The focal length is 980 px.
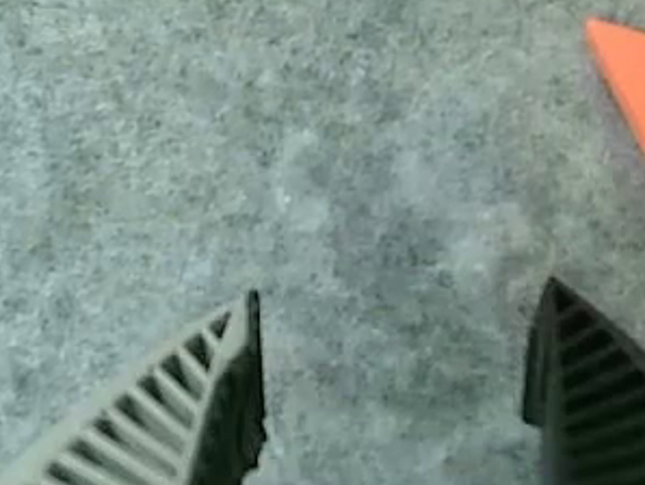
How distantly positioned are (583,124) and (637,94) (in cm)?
1.1

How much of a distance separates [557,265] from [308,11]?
0.065 meters

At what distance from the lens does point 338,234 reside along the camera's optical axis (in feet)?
0.560

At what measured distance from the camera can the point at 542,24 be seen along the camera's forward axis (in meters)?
0.171

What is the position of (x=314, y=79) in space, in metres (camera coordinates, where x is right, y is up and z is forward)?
(-0.001, 0.030, 0.176)

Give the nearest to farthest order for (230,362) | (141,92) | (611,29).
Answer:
(230,362) < (611,29) < (141,92)

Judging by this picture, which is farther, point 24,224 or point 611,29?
point 24,224

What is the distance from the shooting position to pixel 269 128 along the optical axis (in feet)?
0.578

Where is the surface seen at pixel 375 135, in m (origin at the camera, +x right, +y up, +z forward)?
(0.009, 0.019, 0.173)

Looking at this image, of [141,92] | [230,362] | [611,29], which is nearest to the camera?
[230,362]

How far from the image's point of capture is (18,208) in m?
0.183

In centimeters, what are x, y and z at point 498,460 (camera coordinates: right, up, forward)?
(2.9, -3.5, 16.0)

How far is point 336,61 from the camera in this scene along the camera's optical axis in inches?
6.93

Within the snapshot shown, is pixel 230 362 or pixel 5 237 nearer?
pixel 230 362

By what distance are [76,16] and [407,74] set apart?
2.56 inches

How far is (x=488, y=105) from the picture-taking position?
0.170m

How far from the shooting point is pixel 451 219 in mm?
168

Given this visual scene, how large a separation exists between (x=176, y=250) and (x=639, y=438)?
3.85 inches

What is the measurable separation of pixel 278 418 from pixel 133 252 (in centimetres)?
4.0

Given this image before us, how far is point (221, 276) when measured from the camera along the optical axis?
6.83 inches

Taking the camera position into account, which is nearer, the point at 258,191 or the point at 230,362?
the point at 230,362

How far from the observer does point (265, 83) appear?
178mm
